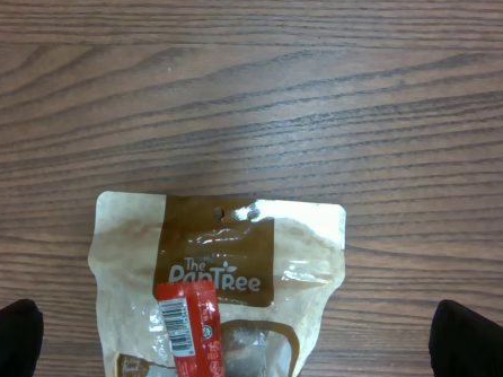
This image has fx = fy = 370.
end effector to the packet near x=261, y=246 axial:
0.116 m
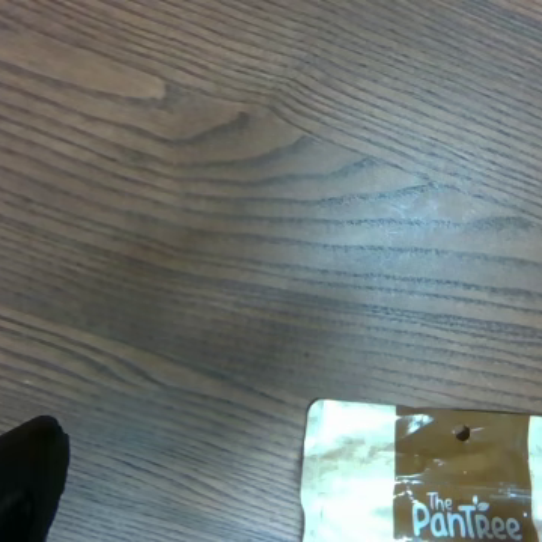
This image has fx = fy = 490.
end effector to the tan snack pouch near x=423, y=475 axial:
0.111 m
